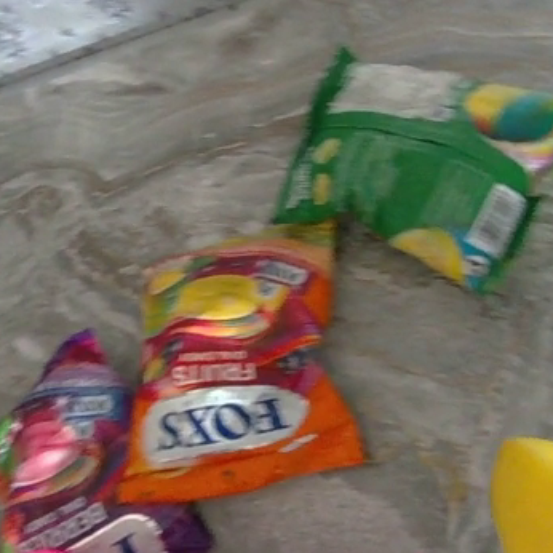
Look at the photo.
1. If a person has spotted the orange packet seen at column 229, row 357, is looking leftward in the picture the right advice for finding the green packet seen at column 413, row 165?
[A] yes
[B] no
[B]
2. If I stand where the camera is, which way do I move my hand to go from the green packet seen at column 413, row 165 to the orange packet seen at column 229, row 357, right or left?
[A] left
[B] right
[A]
